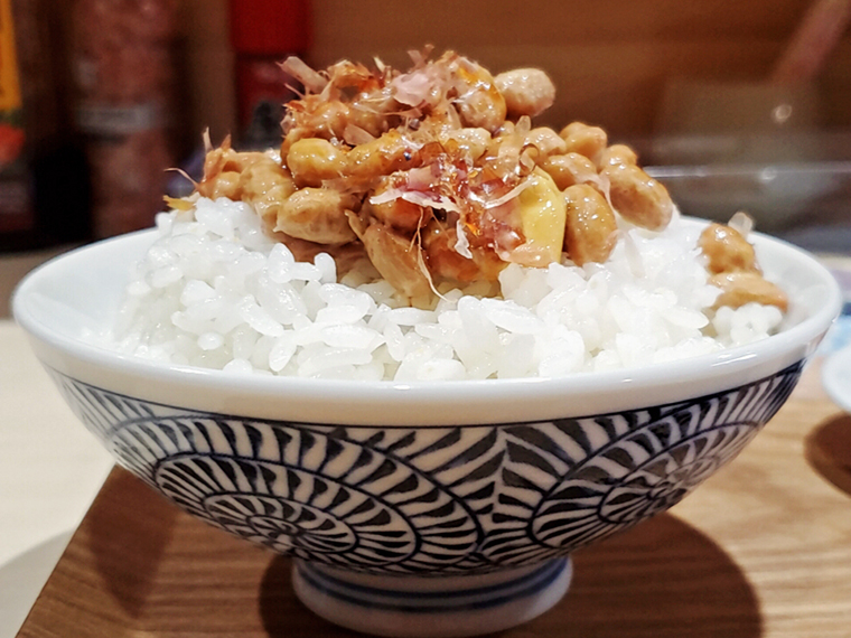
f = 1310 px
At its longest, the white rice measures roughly 10.2 cm.
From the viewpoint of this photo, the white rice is 19.6 cm away.
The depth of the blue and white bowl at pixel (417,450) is 17.0 cm.
